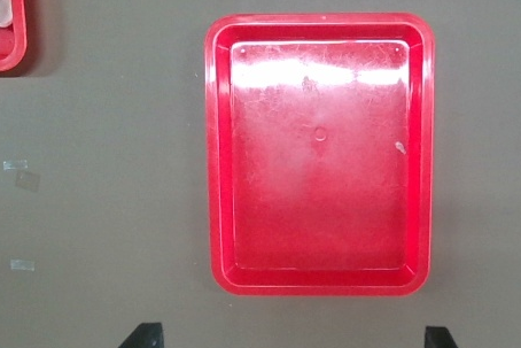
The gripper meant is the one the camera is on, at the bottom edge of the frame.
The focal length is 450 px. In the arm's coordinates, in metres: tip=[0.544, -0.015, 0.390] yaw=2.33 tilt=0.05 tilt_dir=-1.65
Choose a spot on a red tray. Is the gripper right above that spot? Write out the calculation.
Red tray: at (320, 100)
Going straight down, the gripper lands at: (325, 196)
Error right in the picture: about -0.005 m
Error up in the picture: about 0.118 m
Picture right, in the arm's axes = (cos(yaw), sin(yaw)) = (cos(2.33), sin(2.33)) = (-0.688, 0.725)
Picture up, in the arm's axes = (-sin(yaw), cos(yaw)) = (-0.725, -0.688)
Move = error right * picture right + error up * picture up = -0.005 * (-0.688, 0.725) + 0.118 * (-0.725, -0.688) = (-0.082, -0.085) m
New position = tip + move = (0.544, -0.015) + (-0.082, -0.085) = (0.462, -0.100) m
Length of the move = sqrt((-0.082)^2 + (-0.085)^2) = 0.118 m
Lined up (within 0.02 m)? 0.118 >= 0.02, so no
